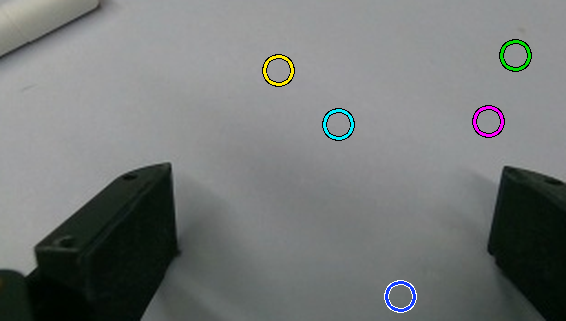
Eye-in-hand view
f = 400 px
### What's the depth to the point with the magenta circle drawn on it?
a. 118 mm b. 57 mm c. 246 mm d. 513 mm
a

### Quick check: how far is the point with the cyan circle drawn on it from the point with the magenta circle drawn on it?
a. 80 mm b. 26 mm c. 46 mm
c

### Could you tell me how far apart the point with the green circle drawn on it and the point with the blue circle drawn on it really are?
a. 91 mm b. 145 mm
a

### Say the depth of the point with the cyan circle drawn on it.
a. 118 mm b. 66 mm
a

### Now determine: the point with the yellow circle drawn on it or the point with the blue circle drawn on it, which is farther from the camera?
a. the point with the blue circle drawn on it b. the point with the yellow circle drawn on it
b

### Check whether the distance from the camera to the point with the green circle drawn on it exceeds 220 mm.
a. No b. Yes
a

